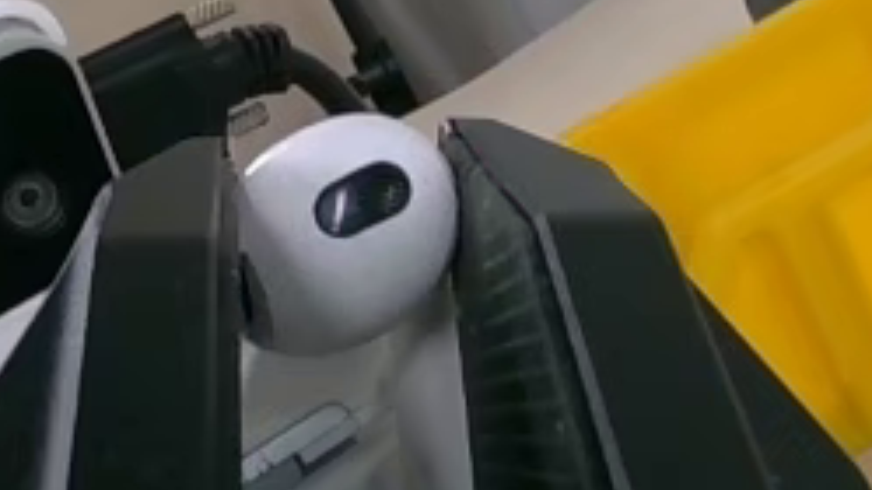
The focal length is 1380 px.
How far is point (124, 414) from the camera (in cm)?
6.7
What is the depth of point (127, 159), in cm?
20.0
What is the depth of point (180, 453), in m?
0.065
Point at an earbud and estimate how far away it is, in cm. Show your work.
Pixel: (351, 201)
Endpoints: (350, 117), (350, 348)
Size in the image = 348 − 117 = 231 px
Physical size ≈ 1.6 cm
Depth = focal length × physical size / size in the image = 1380 × 1.6 / 231 = 9.6 cm
